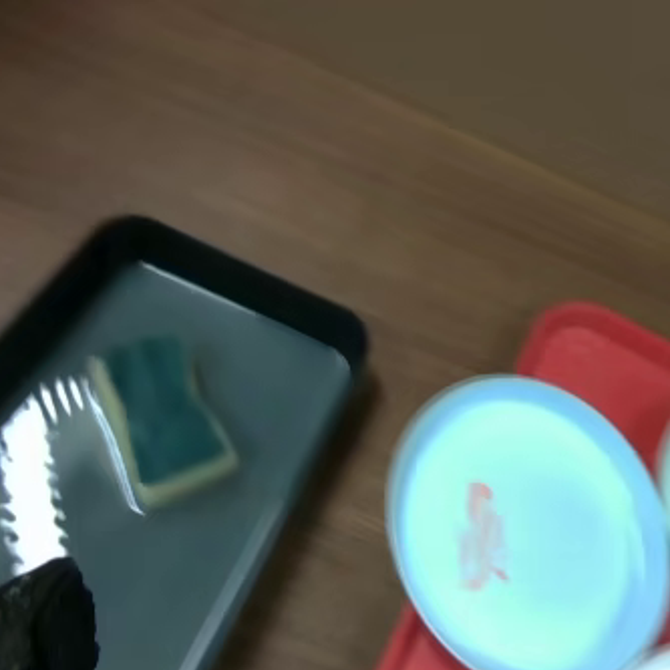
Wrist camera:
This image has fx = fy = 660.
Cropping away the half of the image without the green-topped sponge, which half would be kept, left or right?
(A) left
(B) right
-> A
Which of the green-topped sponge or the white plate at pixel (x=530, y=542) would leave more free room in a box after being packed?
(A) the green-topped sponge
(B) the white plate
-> A
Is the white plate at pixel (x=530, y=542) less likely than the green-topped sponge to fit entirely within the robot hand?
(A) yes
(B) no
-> A
